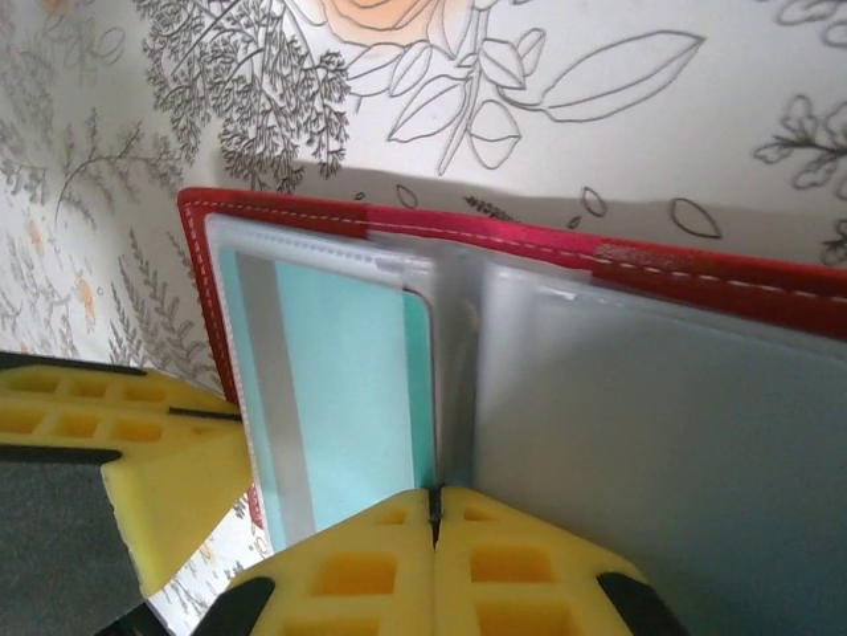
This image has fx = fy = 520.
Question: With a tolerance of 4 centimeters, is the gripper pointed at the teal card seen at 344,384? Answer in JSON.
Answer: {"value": true}

